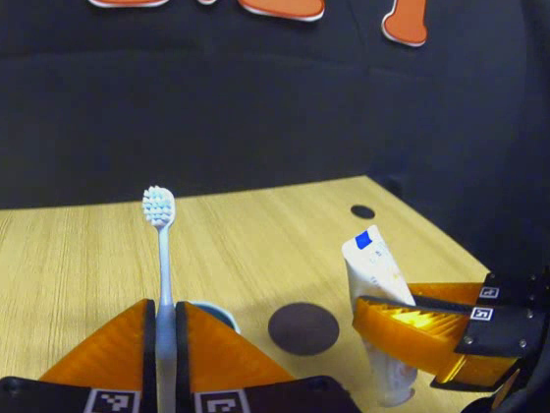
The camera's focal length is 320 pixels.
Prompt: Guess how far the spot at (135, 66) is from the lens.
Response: 36.3 cm.

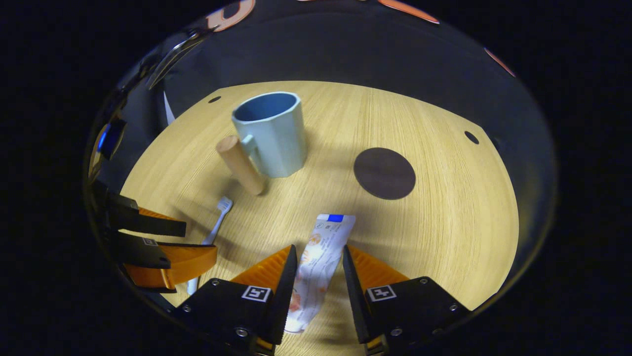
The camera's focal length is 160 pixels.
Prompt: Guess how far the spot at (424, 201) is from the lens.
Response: 16.6 cm.

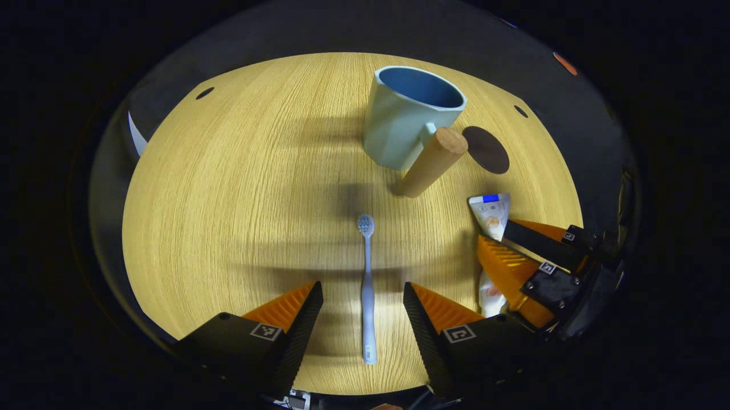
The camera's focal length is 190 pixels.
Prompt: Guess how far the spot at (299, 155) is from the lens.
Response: 18.7 cm.

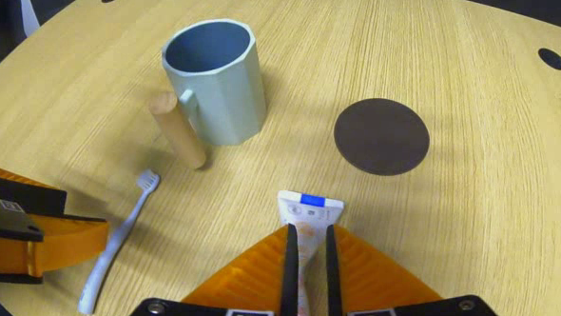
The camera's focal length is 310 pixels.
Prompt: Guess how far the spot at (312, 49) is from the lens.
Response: 32.9 cm.

